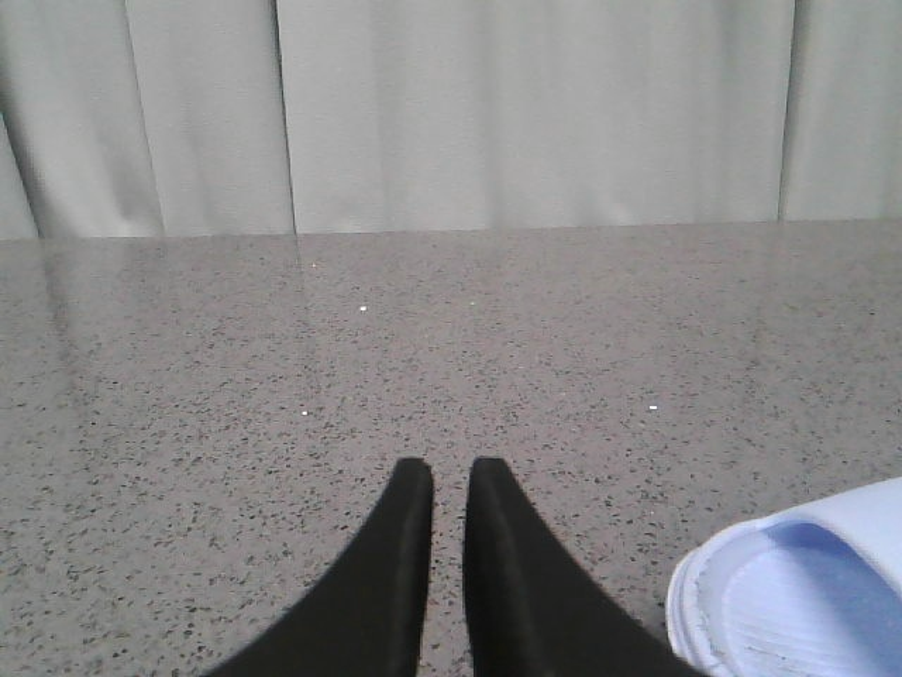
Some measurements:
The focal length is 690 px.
**Question:** For the fingers to point straight at the slipper at <794, 591>, how much horizontal and vertical travel is needed? Tell me briefly.
**Answer:** Just 9.9 cm to the right and 7.3 cm down.

**Question:** How far does the slipper at <794, 591> lie from the point of view of this shot? Tell me briefly.
**Answer:** Roughly 20.0 cm from the viewpoint.

